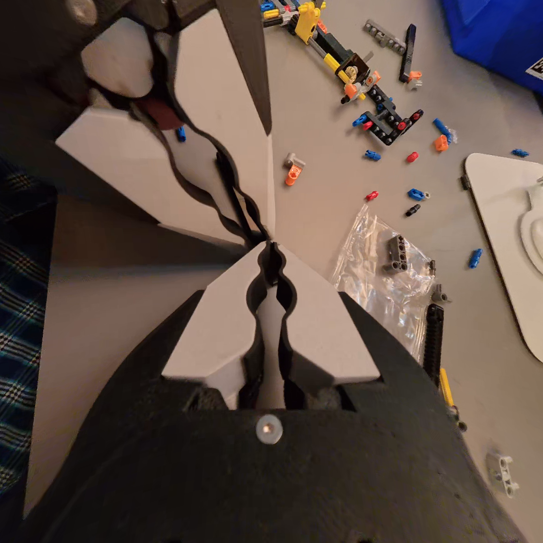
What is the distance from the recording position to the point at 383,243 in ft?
0.626

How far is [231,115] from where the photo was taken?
87mm

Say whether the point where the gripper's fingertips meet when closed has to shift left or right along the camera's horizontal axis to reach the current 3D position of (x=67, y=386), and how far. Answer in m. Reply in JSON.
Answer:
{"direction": "left", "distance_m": 0.100}

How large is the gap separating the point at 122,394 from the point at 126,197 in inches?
2.78

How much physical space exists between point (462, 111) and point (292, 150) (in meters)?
0.254

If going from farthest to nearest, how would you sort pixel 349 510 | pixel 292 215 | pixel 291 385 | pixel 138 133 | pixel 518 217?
pixel 518 217
pixel 292 215
pixel 291 385
pixel 138 133
pixel 349 510

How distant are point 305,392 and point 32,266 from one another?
0.183 metres

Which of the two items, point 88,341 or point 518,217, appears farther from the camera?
point 518,217

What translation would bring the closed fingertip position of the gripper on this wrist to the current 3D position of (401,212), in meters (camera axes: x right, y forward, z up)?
(0.118, 0.054, 0.039)

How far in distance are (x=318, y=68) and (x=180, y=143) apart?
166mm

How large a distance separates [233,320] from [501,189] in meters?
0.339

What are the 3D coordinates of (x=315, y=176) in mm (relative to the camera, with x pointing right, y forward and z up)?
(37, 189, 79)

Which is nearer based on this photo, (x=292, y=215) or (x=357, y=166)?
(x=292, y=215)

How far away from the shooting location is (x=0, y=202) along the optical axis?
0.139 meters

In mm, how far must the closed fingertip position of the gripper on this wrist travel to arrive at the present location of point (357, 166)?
124

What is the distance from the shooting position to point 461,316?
0.641 ft

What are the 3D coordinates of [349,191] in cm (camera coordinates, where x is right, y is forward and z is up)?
(6.7, 19.5, 6.9)

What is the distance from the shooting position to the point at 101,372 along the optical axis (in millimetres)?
116

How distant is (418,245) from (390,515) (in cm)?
20.8

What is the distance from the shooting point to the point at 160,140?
0.273ft

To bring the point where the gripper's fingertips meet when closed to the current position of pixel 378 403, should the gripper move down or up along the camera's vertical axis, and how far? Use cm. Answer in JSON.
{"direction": "down", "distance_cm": 4.8}

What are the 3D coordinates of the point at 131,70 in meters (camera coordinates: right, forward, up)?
(-0.050, 0.081, 0.071)

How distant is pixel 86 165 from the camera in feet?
0.257

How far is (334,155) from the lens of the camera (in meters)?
0.201

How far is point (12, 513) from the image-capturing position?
0.429ft

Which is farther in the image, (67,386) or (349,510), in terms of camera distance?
(67,386)

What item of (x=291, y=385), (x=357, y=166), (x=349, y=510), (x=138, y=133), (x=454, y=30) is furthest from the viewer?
(x=454, y=30)
